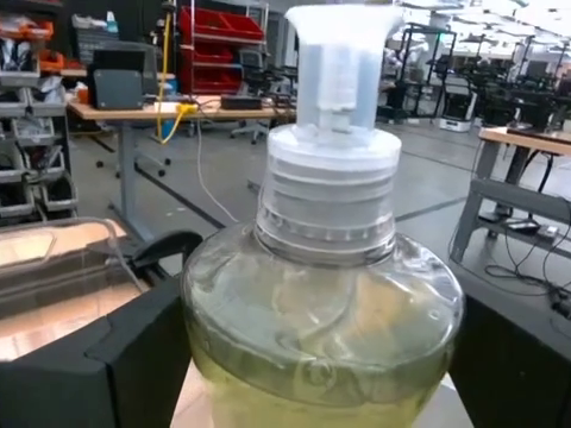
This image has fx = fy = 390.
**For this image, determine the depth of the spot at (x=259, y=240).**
0.3ft.

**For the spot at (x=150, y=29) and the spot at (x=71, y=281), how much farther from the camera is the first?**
13.6ft.

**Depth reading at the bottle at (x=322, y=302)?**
0.3ft.

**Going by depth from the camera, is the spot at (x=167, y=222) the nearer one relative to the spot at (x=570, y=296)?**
No.

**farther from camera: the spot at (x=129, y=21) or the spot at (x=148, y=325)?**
The spot at (x=129, y=21).

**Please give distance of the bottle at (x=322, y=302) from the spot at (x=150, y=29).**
17.4ft.

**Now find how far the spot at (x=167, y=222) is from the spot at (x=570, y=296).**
8.0ft.

